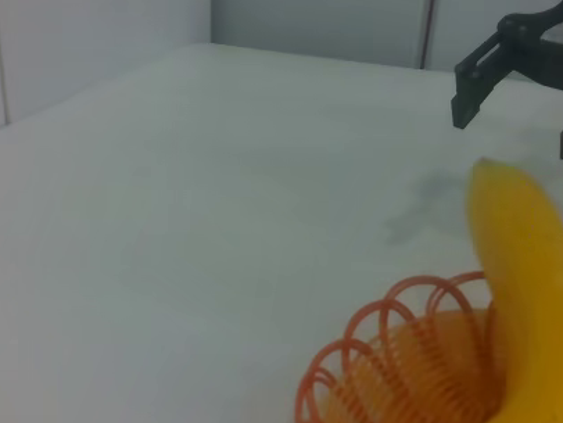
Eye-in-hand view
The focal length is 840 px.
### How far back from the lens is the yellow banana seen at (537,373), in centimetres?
approximately 29.4 cm

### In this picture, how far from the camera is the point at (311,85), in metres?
approximately 0.780 m

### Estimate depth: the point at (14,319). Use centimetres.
approximately 40.0 cm

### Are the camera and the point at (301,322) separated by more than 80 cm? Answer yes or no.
no

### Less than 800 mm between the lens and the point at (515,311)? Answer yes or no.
yes

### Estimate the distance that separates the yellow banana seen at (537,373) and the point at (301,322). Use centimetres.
approximately 13.7 cm

